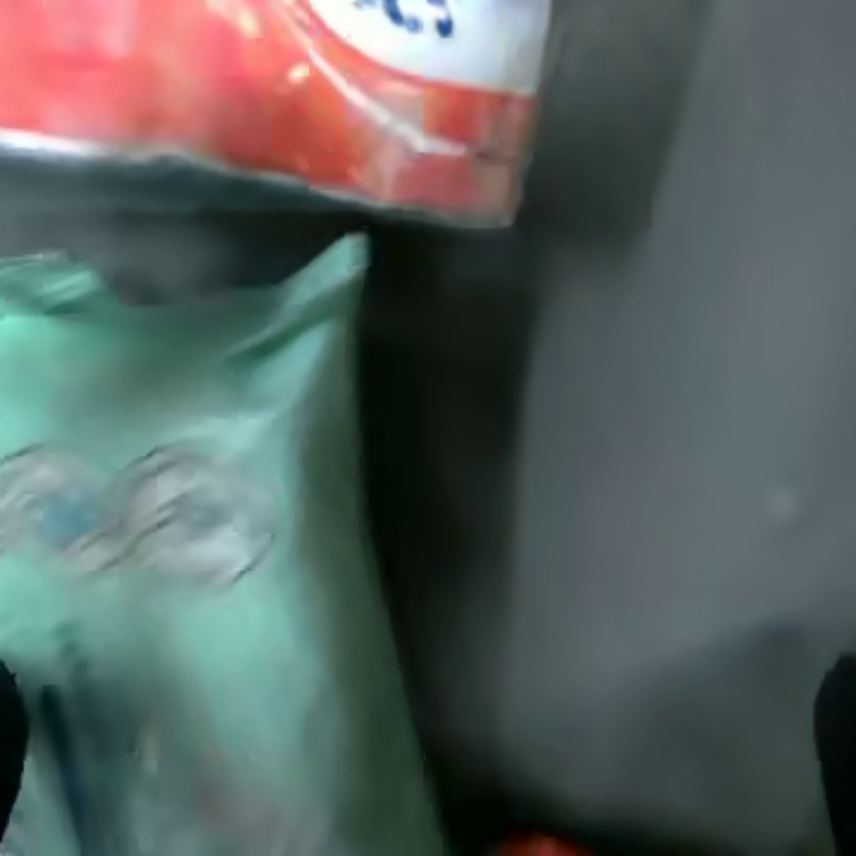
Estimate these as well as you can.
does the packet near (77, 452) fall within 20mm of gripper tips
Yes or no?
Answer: No
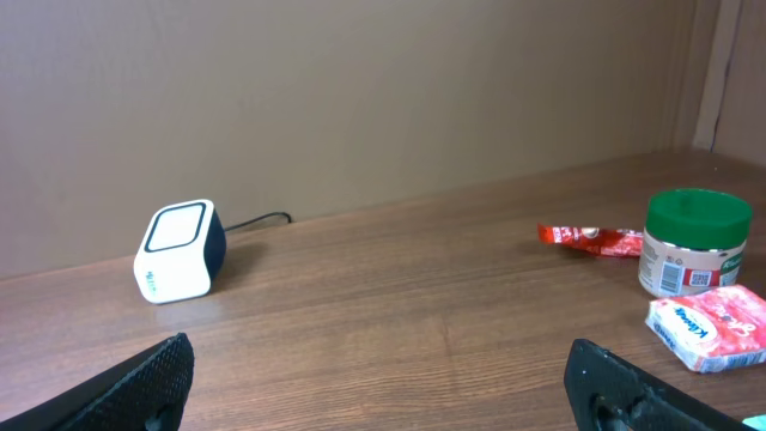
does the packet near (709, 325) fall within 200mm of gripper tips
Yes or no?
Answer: No
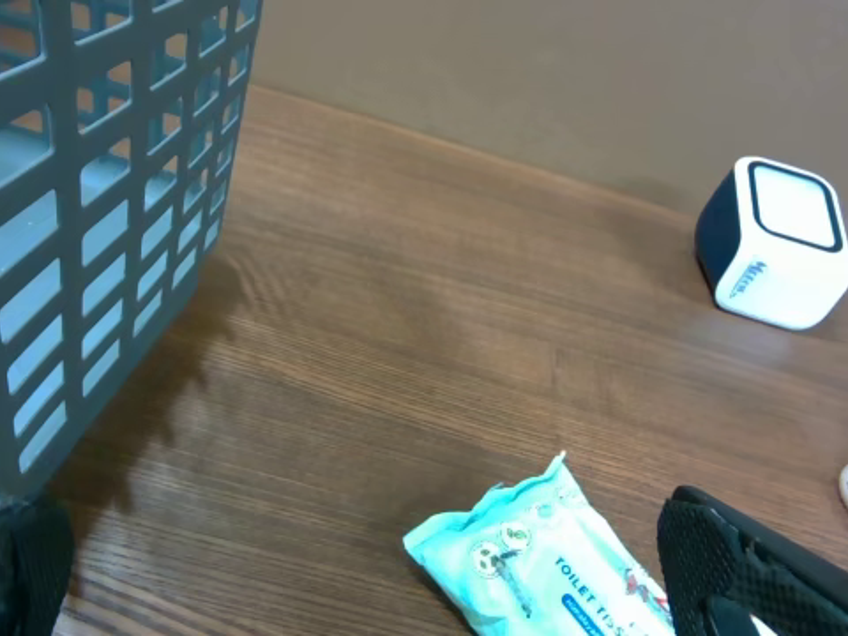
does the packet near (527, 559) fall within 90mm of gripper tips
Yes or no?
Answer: No
